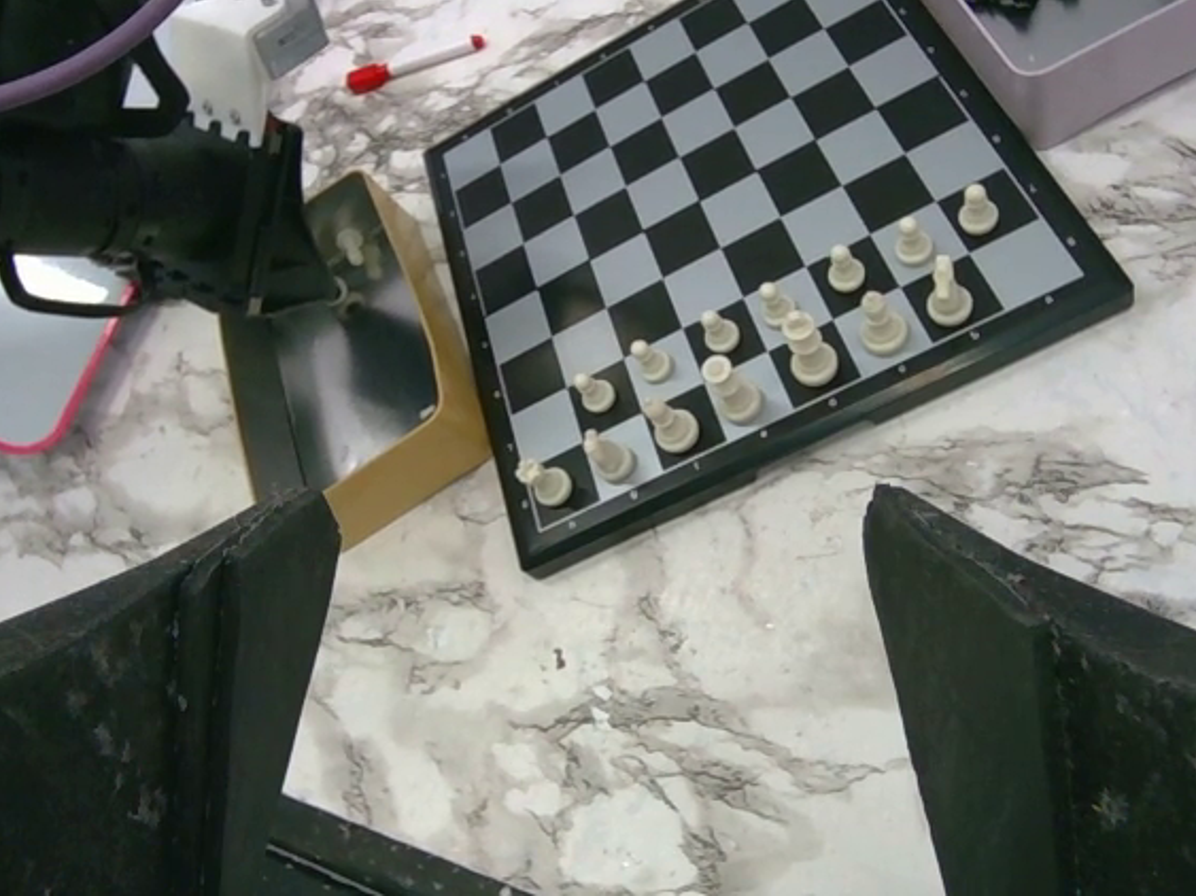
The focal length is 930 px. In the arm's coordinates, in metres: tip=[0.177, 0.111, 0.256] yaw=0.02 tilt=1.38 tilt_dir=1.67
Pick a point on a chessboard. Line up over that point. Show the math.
Chessboard: pixel (757, 151)
Going straight down, the gripper lands at: (876, 722)
Gap right in the picture ≈ -0.019 m
Gap up in the picture ≈ 0.268 m
Picture right, in the arm's axes = (cos(yaw), sin(yaw)) = (cos(0.02), sin(0.02)) = (1.000, 0.020)
Picture up, in the arm's axes = (-sin(yaw), cos(yaw)) = (-0.020, 1.000)
Move = gap right × picture right + gap up × picture up = -0.019 × (1.000, 0.020) + 0.268 × (-0.020, 1.000) = (-0.024, 0.268) m
Goal = tip + move = (0.177, 0.111) + (-0.024, 0.268) = (0.153, 0.379) m
Length of the move = √((-0.024)² + 0.268²) = 0.269 m
Lined up before moving (within 0.02 m)? 0.269 ≥ 0.02, so no
